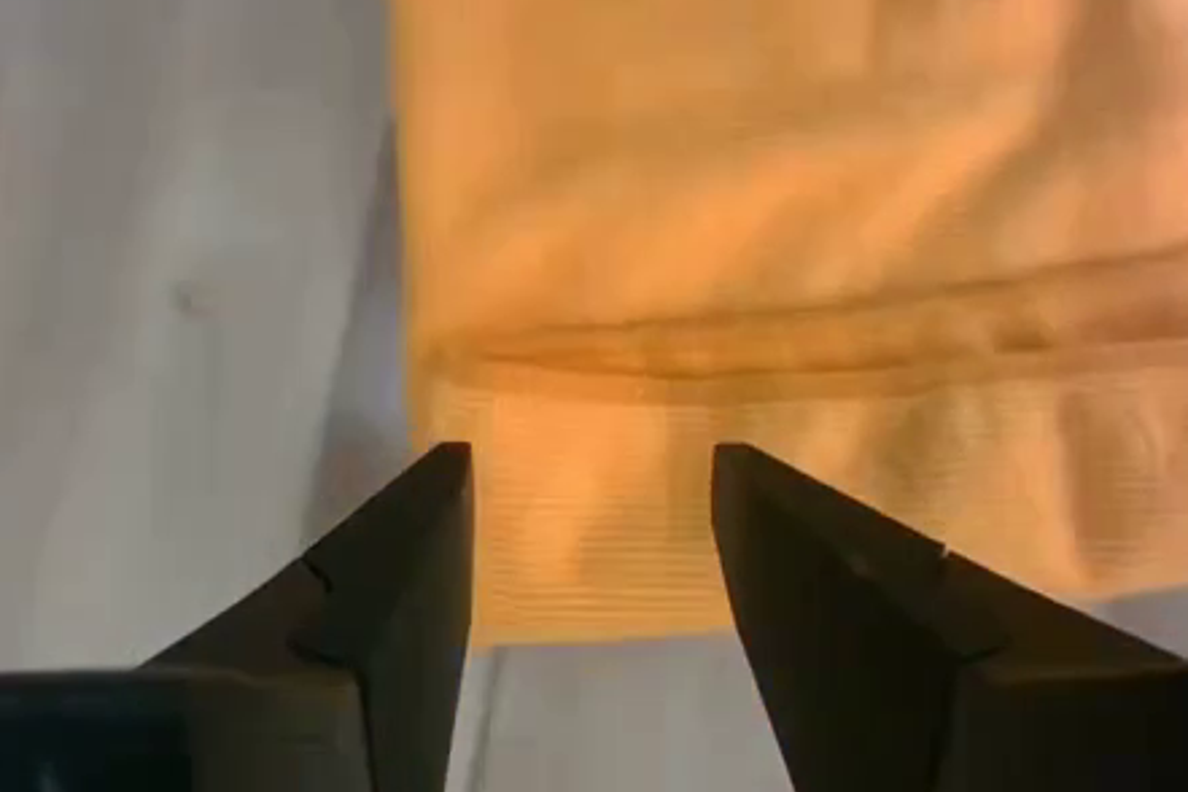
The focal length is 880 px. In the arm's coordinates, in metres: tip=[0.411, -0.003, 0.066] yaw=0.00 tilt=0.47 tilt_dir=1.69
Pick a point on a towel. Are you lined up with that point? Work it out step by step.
Towel: pixel (887, 184)
Where the gripper would land: (608, 467)
Gap right in the image ≈ 0.059 m
Gap up in the image ≈ 0.058 m
Image right, in the arm's axes = (cos(yaw), sin(yaw)) = (cos(0.00), sin(0.00)) = (1.000, 0.000)
Image up, in the arm's axes = (-sin(yaw), cos(yaw)) = (0.000, 1.000)
Move = gap right · image right + gap up · image up = 0.059 · (1.000, 0.000) + 0.058 · (0.000, 1.000) = (0.059, 0.058) m
New position = tip + move = (0.411, -0.003) + (0.059, 0.058) = (0.470, 0.055) m
Length of the move = √(0.059² + 0.058²) = 0.083 m
Lined up (within 0.02 m)? 0.083 ≥ 0.02, so no
